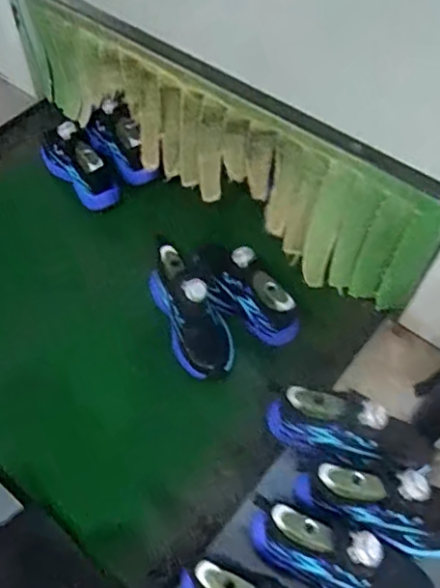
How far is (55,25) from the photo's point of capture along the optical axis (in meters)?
0.903

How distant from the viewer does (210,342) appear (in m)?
0.800

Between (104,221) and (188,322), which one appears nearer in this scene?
(188,322)

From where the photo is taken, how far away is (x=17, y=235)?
0.998m

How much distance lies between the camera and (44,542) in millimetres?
650

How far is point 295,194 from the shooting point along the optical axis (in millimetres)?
826

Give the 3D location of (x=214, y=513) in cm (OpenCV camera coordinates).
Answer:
(-0.7, 27.8, 69.9)

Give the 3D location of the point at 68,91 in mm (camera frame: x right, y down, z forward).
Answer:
(-277, -371, 1024)

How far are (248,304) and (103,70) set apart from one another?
0.459m

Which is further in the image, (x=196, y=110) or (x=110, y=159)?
(x=110, y=159)

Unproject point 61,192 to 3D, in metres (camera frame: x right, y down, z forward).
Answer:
(-0.294, -0.188, 1.027)

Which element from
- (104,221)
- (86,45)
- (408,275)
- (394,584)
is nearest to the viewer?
(394,584)

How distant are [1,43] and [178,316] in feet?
3.256

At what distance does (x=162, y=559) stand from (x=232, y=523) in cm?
9.5

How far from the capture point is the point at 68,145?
92.2 cm

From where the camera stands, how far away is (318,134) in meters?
0.704

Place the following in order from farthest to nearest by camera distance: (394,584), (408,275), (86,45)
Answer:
(86,45) > (408,275) > (394,584)

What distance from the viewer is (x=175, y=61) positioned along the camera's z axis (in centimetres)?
79.1

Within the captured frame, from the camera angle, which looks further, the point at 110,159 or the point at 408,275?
the point at 110,159

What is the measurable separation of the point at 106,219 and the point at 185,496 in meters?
0.513

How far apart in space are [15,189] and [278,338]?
1.883 ft

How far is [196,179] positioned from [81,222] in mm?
230

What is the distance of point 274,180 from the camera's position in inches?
32.89
